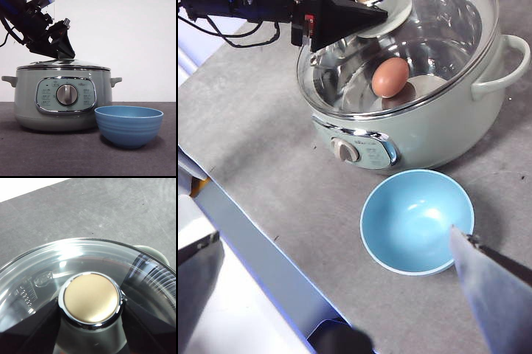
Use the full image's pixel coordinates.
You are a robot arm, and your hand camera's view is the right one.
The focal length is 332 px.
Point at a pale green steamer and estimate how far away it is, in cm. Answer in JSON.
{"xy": [434, 140], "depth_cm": 36.1}
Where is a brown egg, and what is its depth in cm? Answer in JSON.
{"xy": [391, 77], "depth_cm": 43.0}
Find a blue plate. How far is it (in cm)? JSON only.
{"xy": [416, 221], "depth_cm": 39.8}
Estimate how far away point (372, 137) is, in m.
0.351
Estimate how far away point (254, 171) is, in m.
0.565
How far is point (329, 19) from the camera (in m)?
0.366
